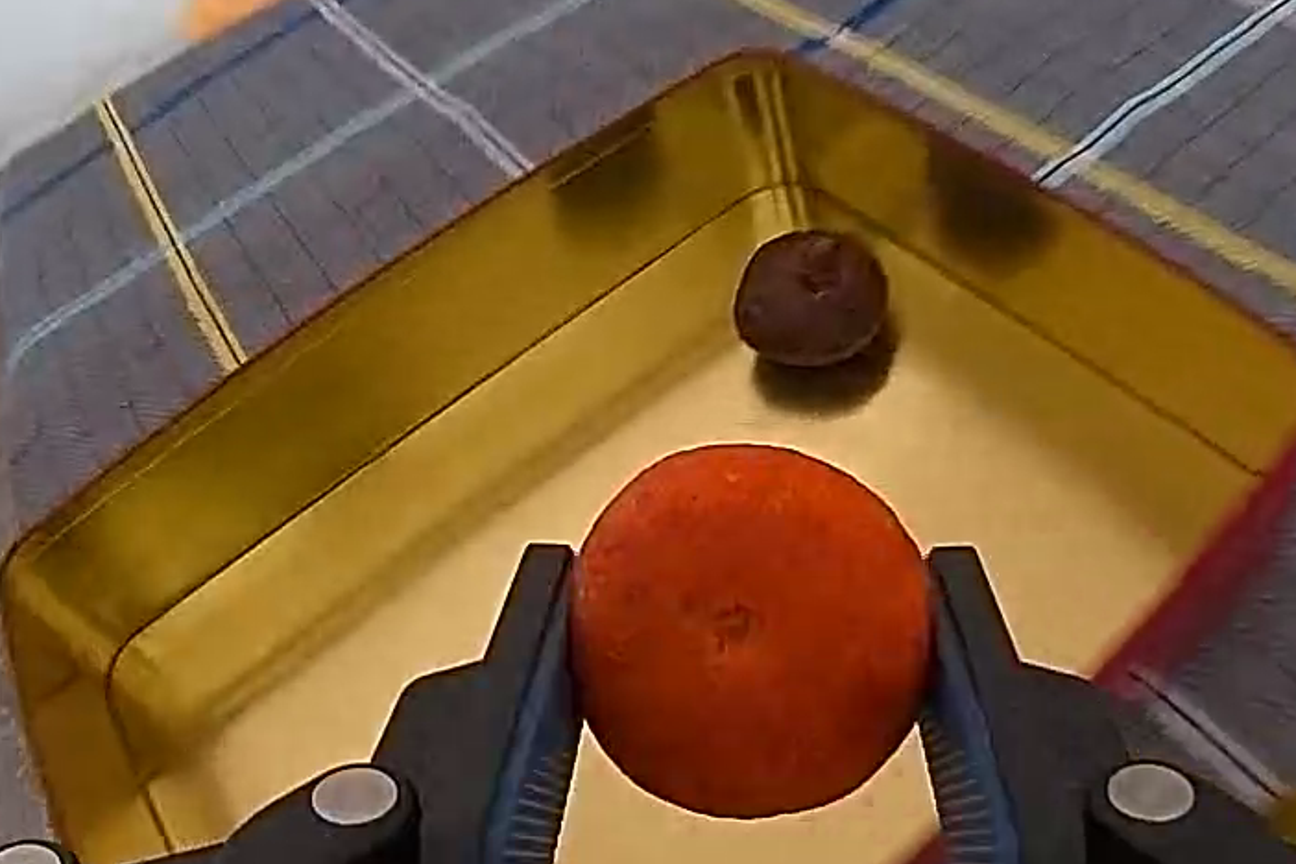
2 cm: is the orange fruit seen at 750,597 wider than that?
yep
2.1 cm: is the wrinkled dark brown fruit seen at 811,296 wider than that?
yep
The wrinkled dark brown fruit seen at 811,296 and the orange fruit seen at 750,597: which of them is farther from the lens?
The wrinkled dark brown fruit.
